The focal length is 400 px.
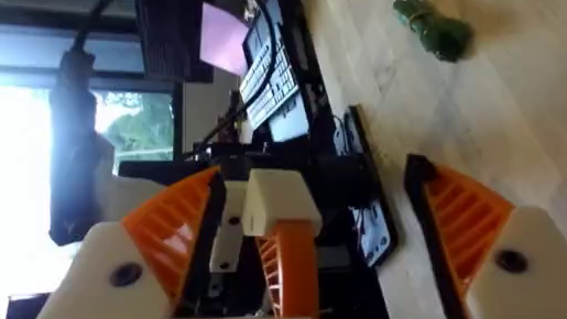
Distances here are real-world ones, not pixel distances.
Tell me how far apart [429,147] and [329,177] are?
131 millimetres

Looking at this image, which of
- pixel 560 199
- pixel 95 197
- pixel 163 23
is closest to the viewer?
pixel 560 199

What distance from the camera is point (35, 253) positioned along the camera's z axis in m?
2.449

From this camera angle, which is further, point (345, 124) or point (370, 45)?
point (345, 124)

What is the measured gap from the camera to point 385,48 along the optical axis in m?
0.463

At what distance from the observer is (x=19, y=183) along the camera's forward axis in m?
2.704

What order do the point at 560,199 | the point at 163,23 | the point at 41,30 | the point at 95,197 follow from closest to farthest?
1. the point at 560,199
2. the point at 95,197
3. the point at 163,23
4. the point at 41,30

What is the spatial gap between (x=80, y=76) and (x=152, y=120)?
3496mm

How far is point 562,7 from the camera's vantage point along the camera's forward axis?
24.2 centimetres

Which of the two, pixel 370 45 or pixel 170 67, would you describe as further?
pixel 170 67

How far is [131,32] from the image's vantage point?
3744 mm

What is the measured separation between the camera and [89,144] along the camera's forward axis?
0.307 metres

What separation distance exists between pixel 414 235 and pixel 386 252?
5.3 centimetres

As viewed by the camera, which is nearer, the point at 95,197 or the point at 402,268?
the point at 95,197

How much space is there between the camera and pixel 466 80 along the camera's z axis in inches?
12.87

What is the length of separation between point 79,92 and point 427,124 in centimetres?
29.6

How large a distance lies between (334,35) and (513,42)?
1.228 feet

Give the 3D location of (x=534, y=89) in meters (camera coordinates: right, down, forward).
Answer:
(0.167, -0.047, 0.260)

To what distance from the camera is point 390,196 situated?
0.442 meters

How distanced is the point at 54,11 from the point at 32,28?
0.219 m

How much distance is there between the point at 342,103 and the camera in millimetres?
584

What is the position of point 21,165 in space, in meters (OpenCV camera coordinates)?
(-1.742, 0.041, 2.784)

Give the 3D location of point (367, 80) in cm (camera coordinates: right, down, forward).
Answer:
(10.6, -10.0, 50.7)
